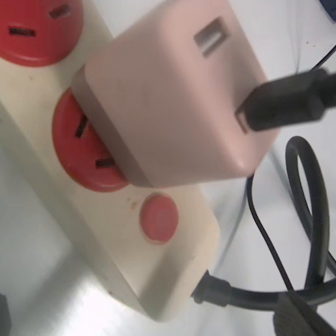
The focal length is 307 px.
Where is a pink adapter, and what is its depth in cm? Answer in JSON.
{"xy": [177, 85], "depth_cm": 6.5}
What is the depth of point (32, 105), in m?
0.093
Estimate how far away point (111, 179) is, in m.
0.102
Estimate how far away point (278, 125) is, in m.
0.065
